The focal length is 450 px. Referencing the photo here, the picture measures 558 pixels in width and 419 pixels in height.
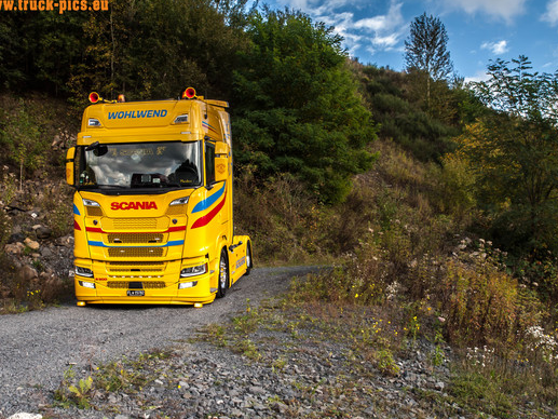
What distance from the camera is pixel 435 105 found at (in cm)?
4255

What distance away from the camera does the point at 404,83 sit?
48747 millimetres

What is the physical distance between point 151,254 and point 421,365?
15.7 feet

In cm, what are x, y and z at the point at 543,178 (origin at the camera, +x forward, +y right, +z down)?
(1305, 738, -85)

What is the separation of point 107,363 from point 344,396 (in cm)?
264

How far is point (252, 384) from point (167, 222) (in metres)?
4.06

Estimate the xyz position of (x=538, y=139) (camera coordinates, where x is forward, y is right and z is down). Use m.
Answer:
(13.33, 7.37, -1.98)

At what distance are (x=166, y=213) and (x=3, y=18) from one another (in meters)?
16.2

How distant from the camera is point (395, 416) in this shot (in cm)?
424

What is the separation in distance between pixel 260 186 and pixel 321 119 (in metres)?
4.72

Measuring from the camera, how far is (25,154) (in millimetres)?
15989

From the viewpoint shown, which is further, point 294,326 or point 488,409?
point 294,326

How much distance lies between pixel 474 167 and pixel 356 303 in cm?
862

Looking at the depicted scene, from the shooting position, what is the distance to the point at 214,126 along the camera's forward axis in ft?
31.9

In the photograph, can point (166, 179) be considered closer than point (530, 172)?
Yes

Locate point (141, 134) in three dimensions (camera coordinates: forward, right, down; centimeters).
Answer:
(832, -254, -139)

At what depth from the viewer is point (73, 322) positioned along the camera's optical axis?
7043mm

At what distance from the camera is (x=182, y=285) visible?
26.6ft

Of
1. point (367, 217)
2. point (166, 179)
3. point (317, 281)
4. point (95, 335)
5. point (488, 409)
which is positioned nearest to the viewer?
point (488, 409)

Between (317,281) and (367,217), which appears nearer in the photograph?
(317,281)

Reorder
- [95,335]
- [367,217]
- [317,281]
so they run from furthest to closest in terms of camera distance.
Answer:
[367,217] → [317,281] → [95,335]

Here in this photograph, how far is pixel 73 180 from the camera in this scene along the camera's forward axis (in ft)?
27.2

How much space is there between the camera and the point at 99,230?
26.3 feet
